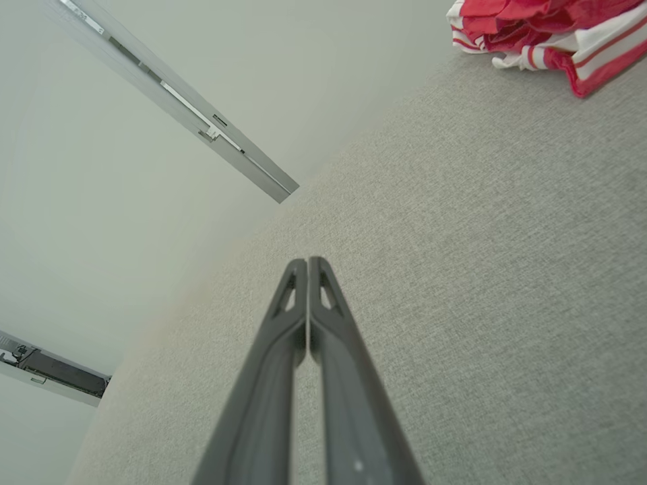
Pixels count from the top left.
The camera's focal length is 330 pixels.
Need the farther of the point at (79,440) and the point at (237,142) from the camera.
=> point at (79,440)
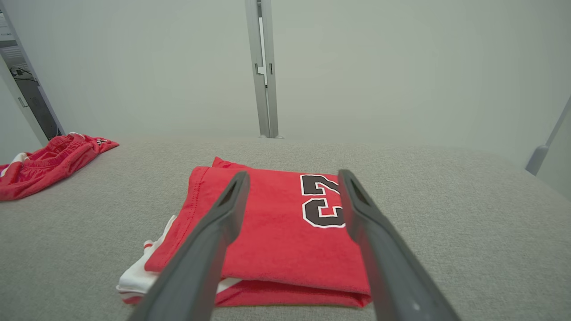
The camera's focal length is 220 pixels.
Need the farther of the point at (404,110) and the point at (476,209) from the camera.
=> point at (404,110)
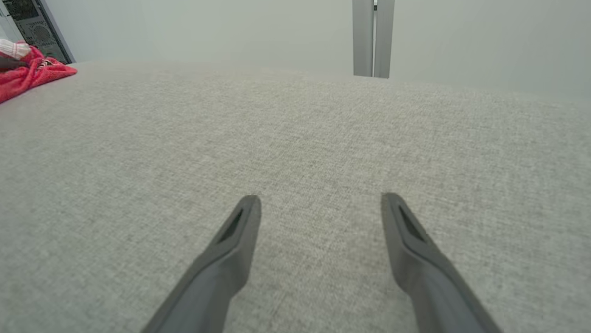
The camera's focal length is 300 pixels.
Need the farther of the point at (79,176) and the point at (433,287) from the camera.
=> point at (79,176)
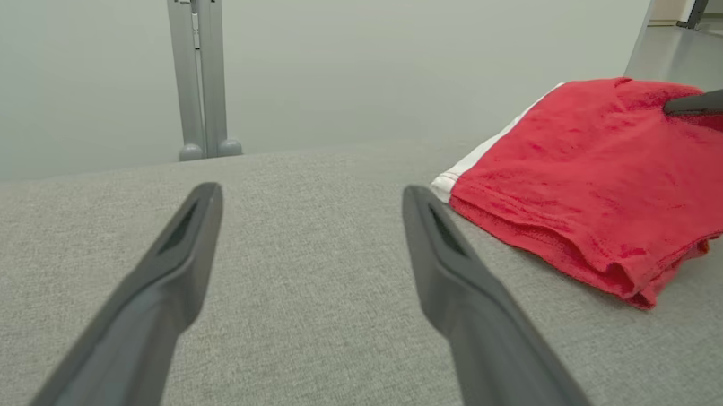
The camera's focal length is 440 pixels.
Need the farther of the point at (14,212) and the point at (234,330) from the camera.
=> point at (14,212)
